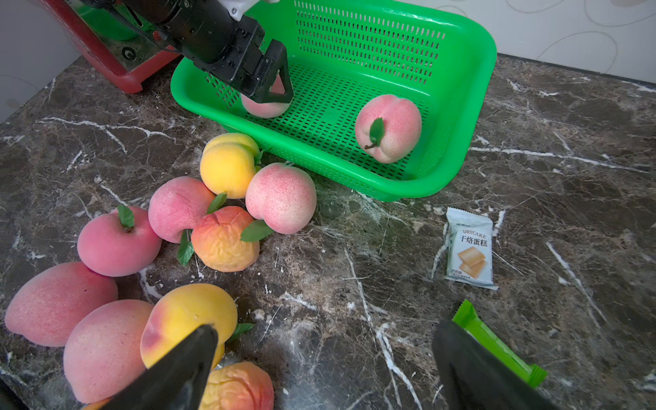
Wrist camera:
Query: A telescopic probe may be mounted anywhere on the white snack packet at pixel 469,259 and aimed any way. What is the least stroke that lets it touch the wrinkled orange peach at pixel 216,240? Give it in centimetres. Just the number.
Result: 21.6
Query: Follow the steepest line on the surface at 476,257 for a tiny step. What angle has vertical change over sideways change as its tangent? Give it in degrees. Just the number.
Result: 2
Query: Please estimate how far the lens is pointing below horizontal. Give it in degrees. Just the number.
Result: 65
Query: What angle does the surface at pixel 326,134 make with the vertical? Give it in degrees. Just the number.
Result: 90
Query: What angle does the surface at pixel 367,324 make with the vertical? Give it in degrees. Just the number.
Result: 90
